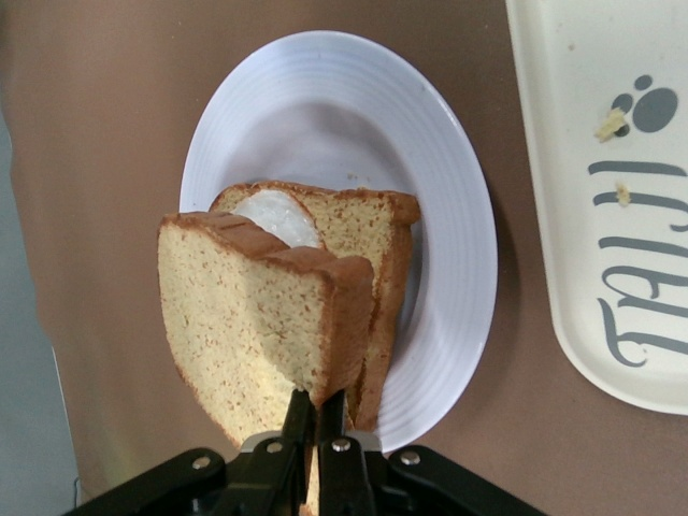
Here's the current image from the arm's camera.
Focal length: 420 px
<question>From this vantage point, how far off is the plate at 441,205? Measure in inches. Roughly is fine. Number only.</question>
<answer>7</answer>
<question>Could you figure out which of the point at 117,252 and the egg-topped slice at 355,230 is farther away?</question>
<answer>point at 117,252</answer>
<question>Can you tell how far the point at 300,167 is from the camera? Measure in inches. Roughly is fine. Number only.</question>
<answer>10</answer>
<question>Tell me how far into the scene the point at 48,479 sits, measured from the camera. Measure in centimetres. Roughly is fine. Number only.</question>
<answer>76</answer>
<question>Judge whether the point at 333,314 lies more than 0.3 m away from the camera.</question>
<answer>No</answer>
